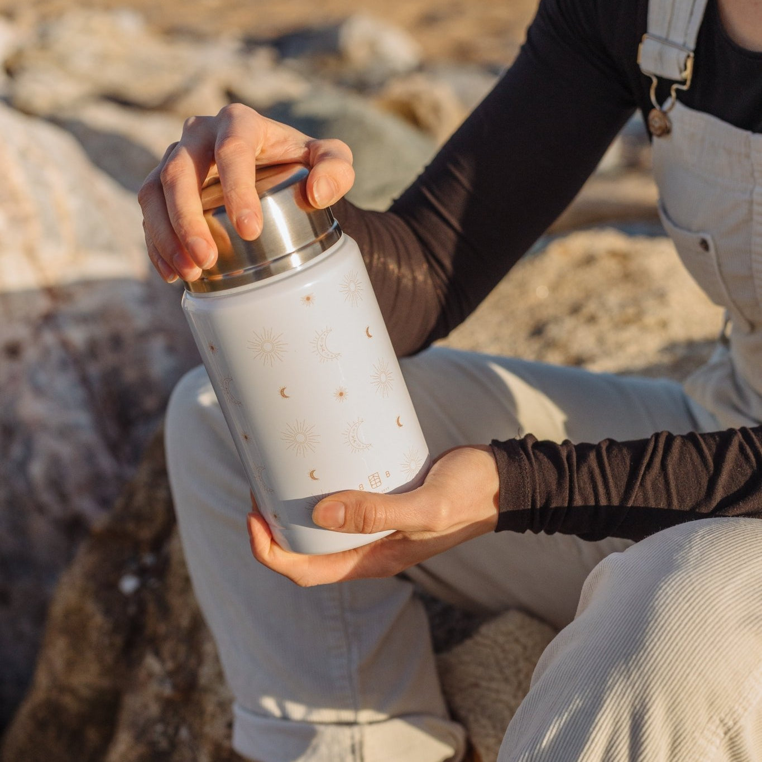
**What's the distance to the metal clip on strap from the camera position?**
Its depth is about 77.9 centimeters.

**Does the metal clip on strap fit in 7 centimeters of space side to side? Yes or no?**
Yes.

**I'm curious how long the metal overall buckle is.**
It measures roughly 6.1 centimeters.

